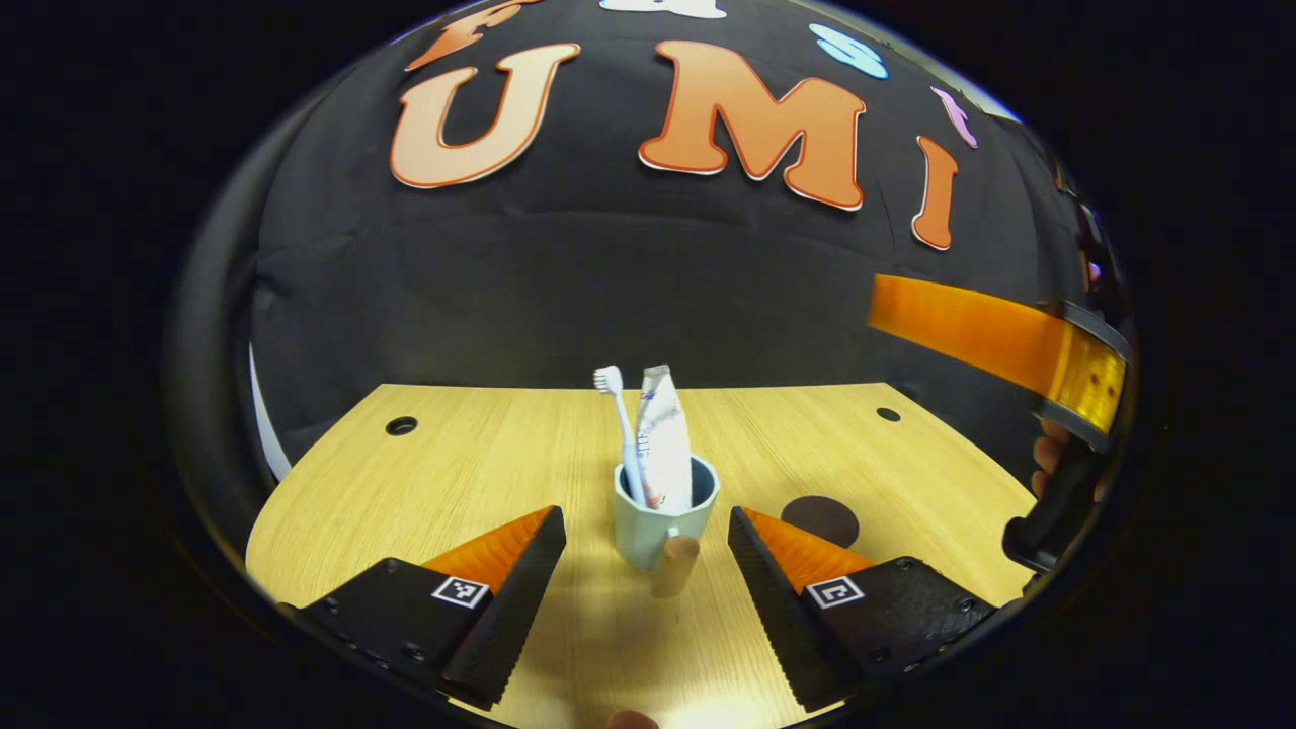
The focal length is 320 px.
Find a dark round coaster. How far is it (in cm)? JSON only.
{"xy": [816, 514], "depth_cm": 30.8}
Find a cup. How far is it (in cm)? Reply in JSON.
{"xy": [645, 528], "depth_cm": 22.3}
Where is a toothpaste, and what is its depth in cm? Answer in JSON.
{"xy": [663, 431], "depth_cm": 22.9}
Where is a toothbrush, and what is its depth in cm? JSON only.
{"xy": [604, 376], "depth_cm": 22.7}
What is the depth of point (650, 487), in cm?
22.9
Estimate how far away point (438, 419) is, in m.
0.461
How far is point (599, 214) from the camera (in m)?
0.453
